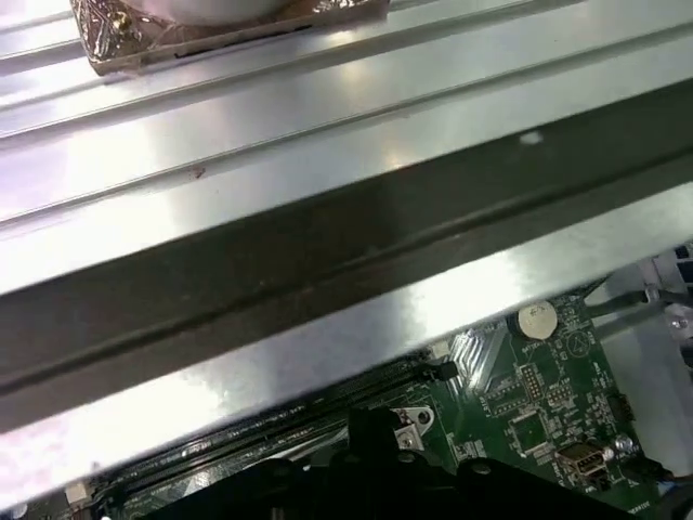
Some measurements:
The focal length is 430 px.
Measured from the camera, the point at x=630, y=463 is 200 millimeters away.
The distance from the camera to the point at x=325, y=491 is 97 millimeters.
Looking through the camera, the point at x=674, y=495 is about 181 millimeters away.
